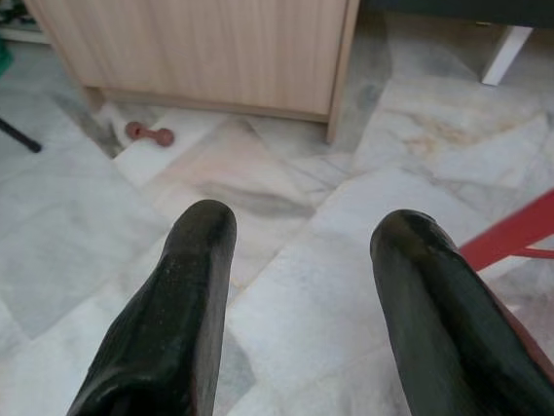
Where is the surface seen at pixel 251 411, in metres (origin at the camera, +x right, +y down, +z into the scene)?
(-0.042, 0.333, 0.635)

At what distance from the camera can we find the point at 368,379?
662 millimetres

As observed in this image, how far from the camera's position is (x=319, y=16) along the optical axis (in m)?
0.646

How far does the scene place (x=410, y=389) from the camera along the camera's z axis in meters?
0.081

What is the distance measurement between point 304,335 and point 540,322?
435 millimetres

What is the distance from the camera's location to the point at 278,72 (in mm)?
763

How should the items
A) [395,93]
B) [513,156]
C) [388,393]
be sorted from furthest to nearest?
[395,93]
[513,156]
[388,393]

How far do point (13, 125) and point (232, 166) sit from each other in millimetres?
549

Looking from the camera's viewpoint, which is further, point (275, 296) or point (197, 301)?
point (275, 296)

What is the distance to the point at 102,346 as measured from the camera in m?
0.060

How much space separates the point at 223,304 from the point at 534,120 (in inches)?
43.57

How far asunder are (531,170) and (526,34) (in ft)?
0.985

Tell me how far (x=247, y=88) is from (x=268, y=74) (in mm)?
60

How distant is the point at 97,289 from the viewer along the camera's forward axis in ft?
2.452

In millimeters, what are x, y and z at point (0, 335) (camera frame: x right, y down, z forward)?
(-503, 232, 705)

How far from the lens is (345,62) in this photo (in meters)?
0.719

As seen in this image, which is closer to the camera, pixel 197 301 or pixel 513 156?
pixel 197 301

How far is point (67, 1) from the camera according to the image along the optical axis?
697 mm

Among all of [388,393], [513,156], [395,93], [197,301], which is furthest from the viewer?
[395,93]

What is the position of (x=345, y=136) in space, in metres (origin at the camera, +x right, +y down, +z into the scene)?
(0.159, -0.167, 0.929)

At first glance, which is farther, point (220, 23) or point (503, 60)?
point (503, 60)

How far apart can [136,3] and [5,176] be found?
499 millimetres

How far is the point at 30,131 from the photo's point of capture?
93.0 cm
